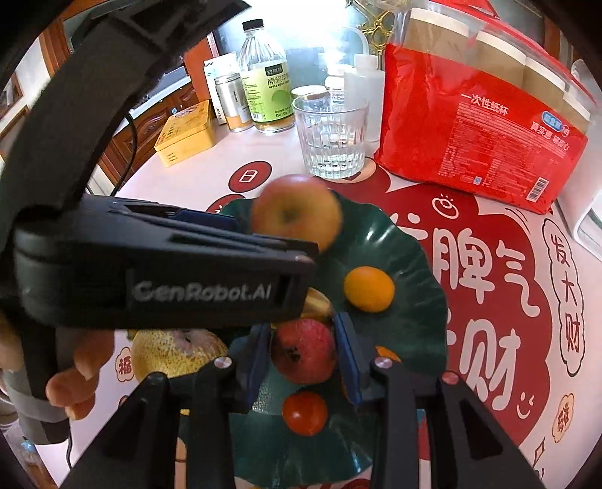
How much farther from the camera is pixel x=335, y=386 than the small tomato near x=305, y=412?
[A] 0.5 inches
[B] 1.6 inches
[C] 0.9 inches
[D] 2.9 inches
C
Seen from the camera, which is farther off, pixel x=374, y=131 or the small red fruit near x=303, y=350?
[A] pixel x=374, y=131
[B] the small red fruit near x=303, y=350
A
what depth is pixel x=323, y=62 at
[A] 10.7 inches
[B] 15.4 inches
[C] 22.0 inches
A
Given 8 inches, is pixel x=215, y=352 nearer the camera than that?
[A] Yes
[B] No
A
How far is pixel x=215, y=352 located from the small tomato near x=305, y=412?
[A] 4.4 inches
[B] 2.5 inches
B
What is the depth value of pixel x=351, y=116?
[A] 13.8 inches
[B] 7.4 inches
B
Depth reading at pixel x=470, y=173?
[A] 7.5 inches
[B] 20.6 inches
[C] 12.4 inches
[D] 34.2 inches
A
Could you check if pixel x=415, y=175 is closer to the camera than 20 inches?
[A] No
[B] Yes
B
